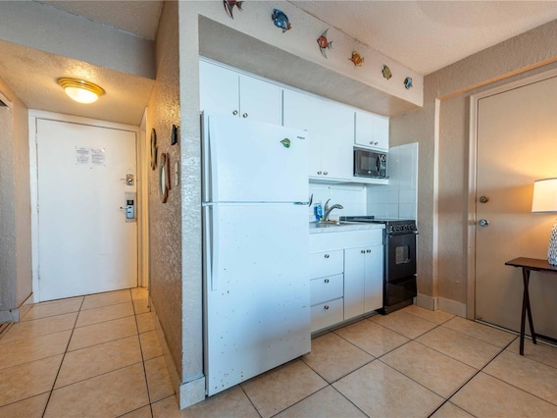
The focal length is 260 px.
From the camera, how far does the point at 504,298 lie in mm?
2155

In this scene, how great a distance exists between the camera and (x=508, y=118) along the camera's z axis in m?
2.13

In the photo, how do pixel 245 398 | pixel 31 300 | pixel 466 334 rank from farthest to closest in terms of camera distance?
pixel 31 300 → pixel 466 334 → pixel 245 398

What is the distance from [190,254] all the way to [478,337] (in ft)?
7.75

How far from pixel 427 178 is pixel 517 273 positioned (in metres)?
1.14

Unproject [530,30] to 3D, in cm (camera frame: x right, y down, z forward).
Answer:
(197, -139, 192)

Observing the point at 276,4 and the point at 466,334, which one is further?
the point at 466,334

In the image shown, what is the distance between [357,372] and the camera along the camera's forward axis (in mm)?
1643

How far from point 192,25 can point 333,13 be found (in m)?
1.03

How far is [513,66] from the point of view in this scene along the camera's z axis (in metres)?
2.02

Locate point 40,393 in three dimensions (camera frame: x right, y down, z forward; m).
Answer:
(-1.36, 1.06, 1.55)

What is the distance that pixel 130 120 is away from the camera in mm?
3177

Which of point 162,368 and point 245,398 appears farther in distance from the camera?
point 162,368

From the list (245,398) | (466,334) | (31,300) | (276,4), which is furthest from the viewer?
(31,300)

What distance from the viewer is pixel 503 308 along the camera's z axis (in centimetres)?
216

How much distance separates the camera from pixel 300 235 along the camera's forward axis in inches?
69.0

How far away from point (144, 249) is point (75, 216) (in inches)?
32.2

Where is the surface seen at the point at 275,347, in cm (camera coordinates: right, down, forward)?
(-2, 89, 166)

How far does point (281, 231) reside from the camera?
1.67m

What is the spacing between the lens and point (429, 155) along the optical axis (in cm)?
265

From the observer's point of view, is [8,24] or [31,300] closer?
[8,24]

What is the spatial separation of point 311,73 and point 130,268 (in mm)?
3142

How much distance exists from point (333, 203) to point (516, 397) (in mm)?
2096
